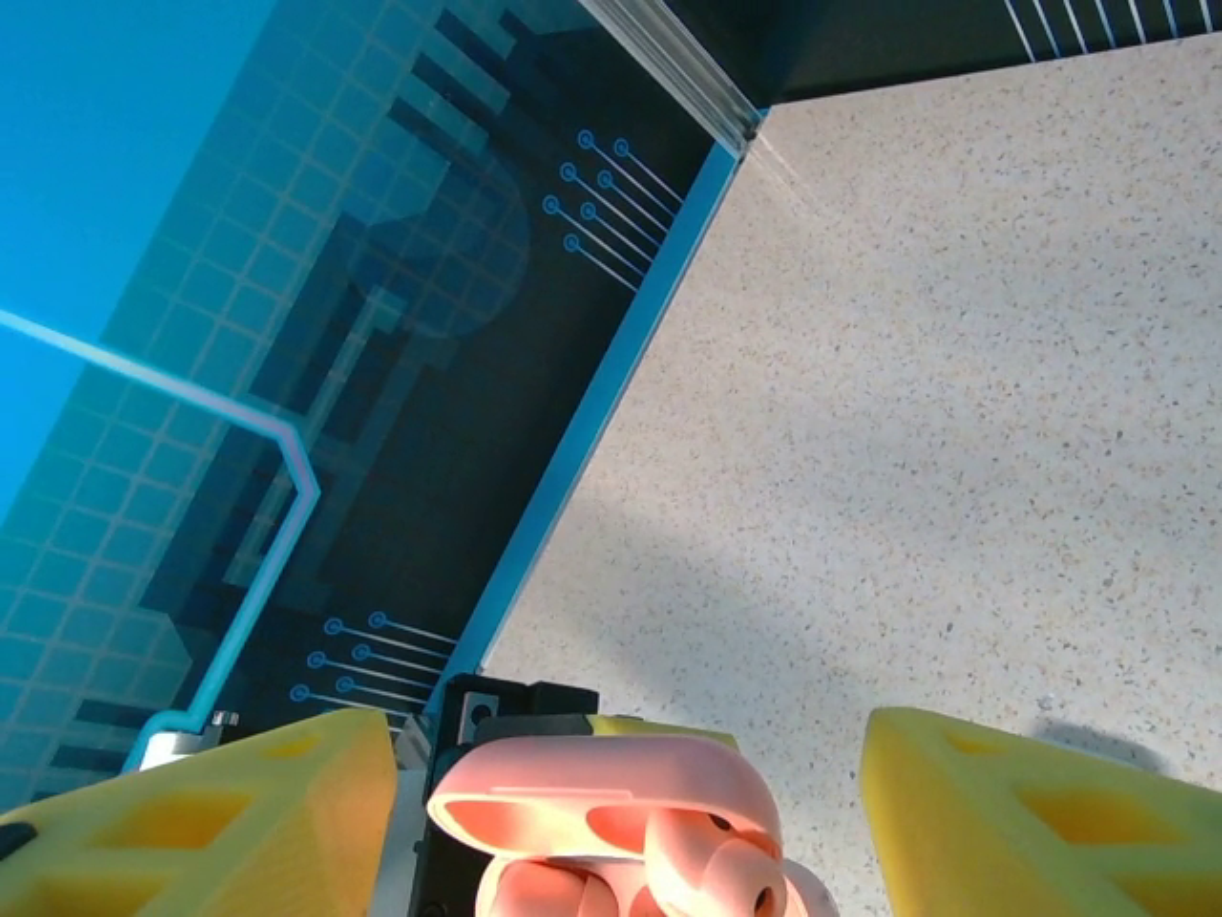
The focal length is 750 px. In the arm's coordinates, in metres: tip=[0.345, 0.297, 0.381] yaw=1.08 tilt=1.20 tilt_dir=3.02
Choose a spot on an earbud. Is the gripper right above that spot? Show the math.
Earbud: pixel (707, 870)
Going straight down, the gripper lands at: (717, 767)
Offset right in the picture ~ -0.005 m
Offset up in the picture ~ -0.013 m
Picture right, in the arm's axes = (cos(yaw), sin(yaw)) = (cos(1.08), sin(1.08)) = (0.471, 0.882)
Picture up, in the arm's axes = (-sin(yaw), cos(yaw)) = (-0.882, 0.471)
Move = offset right * picture right + offset up * picture up = -0.005 * (0.471, 0.882) + (-0.013) * (-0.882, 0.471) = (0.009, -0.011) m
Goal = tip + move = (0.345, 0.297) + (0.009, -0.011) = (0.354, 0.286) m
Distance to move = sqrt(0.009**2 + (-0.011)**2) = 0.014 m
Lined up (within 0.02 m)? 0.014 < 0.02, so yes
